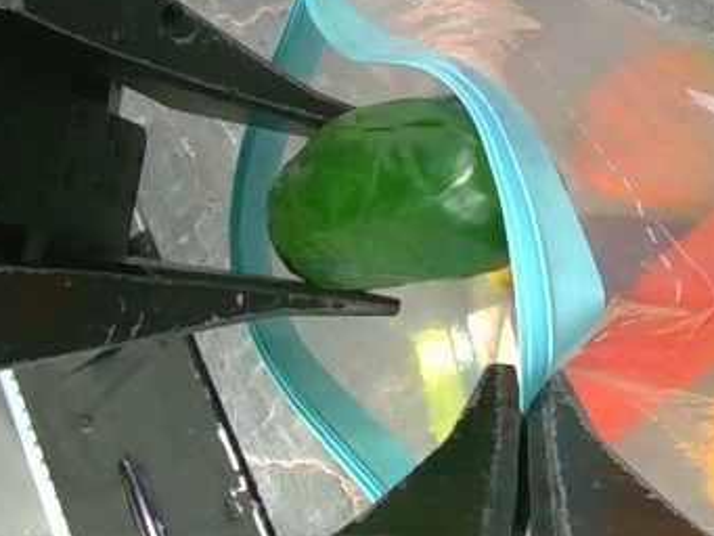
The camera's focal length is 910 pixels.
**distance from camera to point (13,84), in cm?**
~20.2 centimeters

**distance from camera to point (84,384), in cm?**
~54.2 centimeters

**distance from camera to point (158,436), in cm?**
~51.5 centimeters

